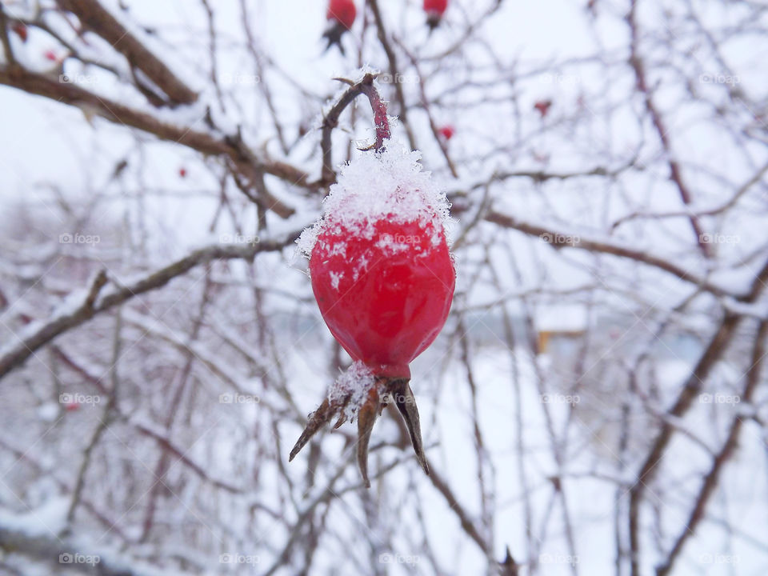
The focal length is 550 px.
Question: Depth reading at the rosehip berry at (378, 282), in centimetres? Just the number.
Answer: 5.4

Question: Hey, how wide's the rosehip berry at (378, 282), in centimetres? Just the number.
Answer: 1.4

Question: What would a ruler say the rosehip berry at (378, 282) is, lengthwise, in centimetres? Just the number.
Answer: 4.1

